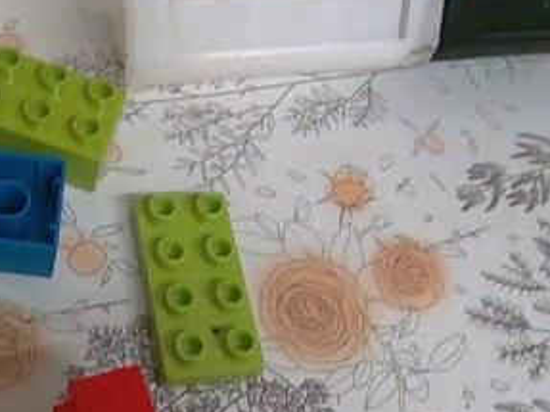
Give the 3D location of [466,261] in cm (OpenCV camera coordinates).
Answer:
(7.0, 2.1, 28.7)

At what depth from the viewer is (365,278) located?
10.52 inches

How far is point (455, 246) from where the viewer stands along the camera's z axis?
29.0 centimetres

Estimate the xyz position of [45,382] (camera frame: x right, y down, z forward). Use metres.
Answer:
(-0.067, 0.051, 0.208)

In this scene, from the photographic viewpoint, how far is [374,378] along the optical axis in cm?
24.7

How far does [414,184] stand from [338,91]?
0.163ft

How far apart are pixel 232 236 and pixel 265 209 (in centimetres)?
2.7

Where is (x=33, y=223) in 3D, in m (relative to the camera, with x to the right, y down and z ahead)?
(-0.073, 0.005, 0.220)

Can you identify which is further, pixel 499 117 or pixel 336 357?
pixel 499 117

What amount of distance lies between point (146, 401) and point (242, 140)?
125mm

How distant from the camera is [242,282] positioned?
23.7cm

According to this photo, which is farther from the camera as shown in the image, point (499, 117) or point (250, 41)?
point (499, 117)

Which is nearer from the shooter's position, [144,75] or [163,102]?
[144,75]

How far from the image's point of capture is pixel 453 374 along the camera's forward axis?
25.8 cm

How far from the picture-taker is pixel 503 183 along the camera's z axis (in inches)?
12.44

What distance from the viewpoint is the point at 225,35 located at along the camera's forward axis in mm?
256

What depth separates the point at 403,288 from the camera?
0.889 feet

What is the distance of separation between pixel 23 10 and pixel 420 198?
167 mm

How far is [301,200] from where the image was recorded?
0.908 feet

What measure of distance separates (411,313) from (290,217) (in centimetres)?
5.4

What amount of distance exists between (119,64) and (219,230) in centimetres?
8.3

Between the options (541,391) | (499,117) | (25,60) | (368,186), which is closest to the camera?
(25,60)

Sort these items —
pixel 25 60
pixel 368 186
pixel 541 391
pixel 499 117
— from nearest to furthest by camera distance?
pixel 25 60 → pixel 541 391 → pixel 368 186 → pixel 499 117
